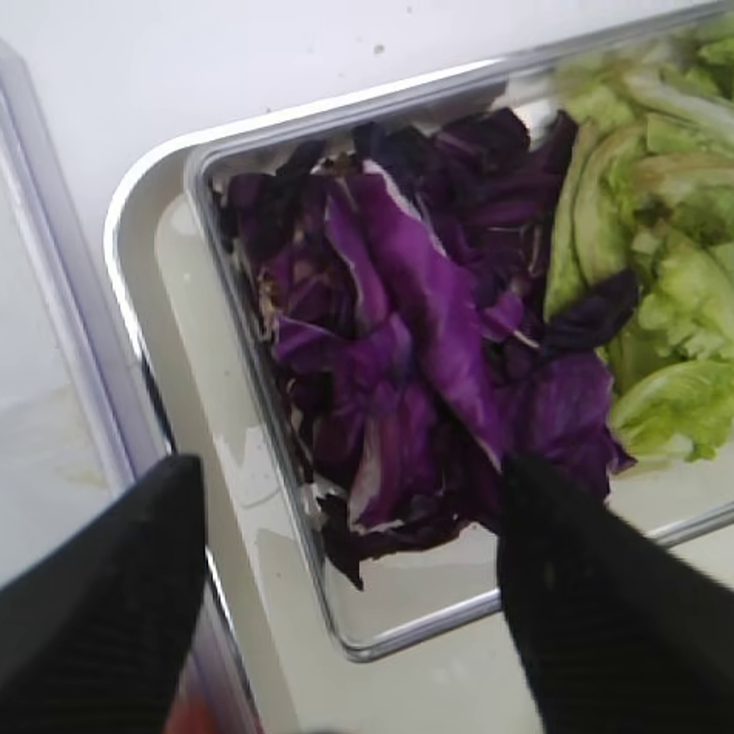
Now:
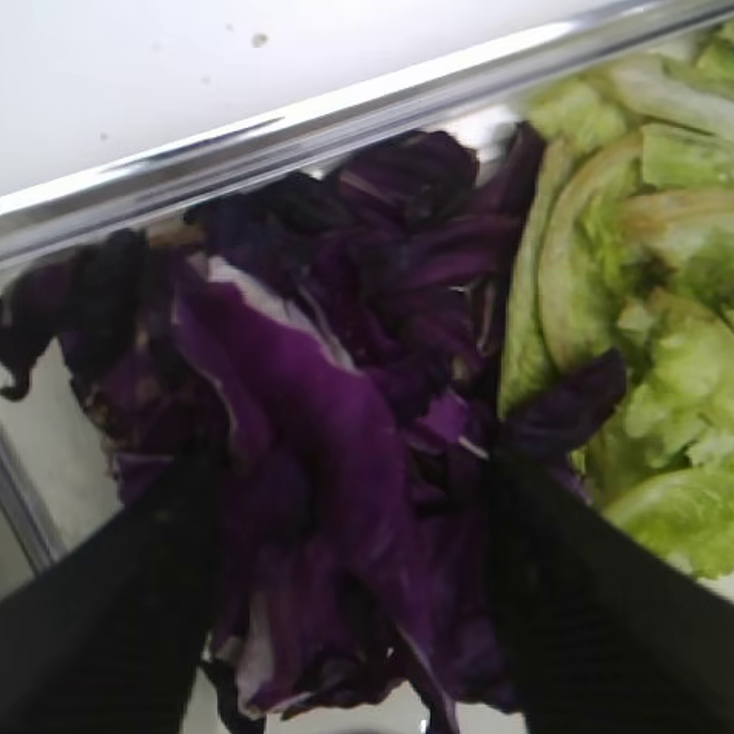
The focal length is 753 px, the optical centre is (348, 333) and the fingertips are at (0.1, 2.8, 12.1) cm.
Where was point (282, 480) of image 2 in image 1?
[393, 338]
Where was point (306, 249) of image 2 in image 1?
[419, 170]
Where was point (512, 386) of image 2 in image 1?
[555, 295]
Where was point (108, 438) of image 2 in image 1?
[271, 306]
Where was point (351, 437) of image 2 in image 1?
[445, 303]
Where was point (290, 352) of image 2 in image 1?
[407, 233]
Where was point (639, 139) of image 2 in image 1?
[644, 122]
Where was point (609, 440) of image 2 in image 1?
[626, 347]
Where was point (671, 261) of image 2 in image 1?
[669, 203]
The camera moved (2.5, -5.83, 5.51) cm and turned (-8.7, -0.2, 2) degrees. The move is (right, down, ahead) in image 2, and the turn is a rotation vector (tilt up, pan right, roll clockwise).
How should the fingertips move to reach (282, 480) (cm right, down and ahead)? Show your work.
Same point in image 1: (393, 338)
Lens distortion: small
Without the rotation = (393, 338) rotated by (8.7, 0.2, -2) degrees = (394, 221)
Shift in y = 221 - 480 = -259 px
Pixels from centre = 221 - 333 = -112 px
Depth = (focal length * move down - pixels from centre * move ahead) / shift = (753 * (-5.83) - (-112) * 5.51) / (-259) = (-4389.99 - (-617.12)) / (-259) = -3772.87 / (-259) = 14.6 cm
Right of the camera = (x - centre x) * depth / focal length = (282 - 348) * 14.6 / 753 = -1.3 cm
Down from the camera = (y - centre y) * depth / focal length = (480 - 333) * 14.6 / 753 = 2.9 cm
From the fingertips = (right, down, depth) - fingertips = (-1.3, 2.9, 14.6) - (0.1, 2.8, 12.1) = (-1.4, 0.1, 2.5) cm
Between the fingers? no
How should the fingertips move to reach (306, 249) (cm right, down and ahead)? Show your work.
Same point in image 1: (419, 170)
Lens distortion: small
Without the rotation = (419, 170) rotated by (8.7, 0.2, -2) degrees = (417, 43)
Shift in y = 43 - 249 = -206 px
Pixels from centre = 43 - 333 = -290 px
Depth = (focal length * move down - pixels from centre * move ahead) / shift = (753 * (-5.83) - (-290) * 5.51) / (-206) = (-4389.99 - (-1597.9)) / (-206) = -2792.09 / (-206) = 13.6 cm
Right of the camera = (x - centre x) * depth / focal length = (306 - 348) * 13.6 / 753 = -0.8 cm
Down from the camera = (y - centre y) * depth / focal length = (249 - 333) * 13.6 / 753 = -1.5 cm
From the fingertips = (right, down, depth) - fingertips = (-0.8, -1.5, 13.6) - (0.1, 2.8, 12.1) = (-0.9, -4.3, 1.5) cm
Between the fingers? no
